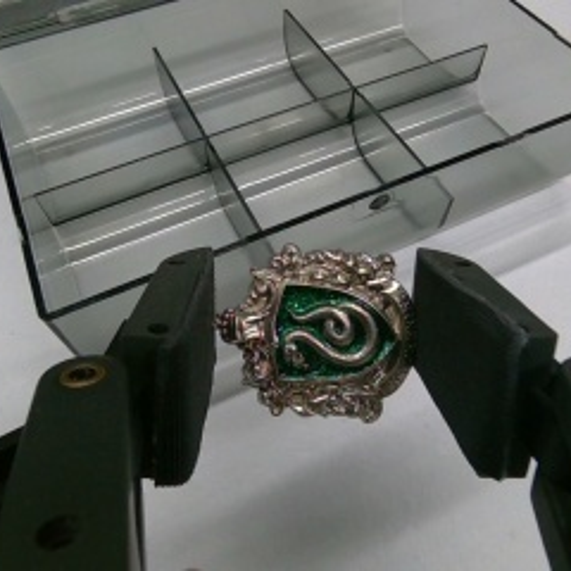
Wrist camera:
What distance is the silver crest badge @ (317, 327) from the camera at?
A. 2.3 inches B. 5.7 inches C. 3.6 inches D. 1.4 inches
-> C. 3.6 inches
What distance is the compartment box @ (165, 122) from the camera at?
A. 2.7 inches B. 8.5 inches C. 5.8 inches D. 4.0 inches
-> B. 8.5 inches
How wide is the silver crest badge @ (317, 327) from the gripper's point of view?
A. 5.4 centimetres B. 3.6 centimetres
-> B. 3.6 centimetres
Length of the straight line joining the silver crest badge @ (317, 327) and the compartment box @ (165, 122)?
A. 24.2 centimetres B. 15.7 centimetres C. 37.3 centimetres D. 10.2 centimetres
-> B. 15.7 centimetres
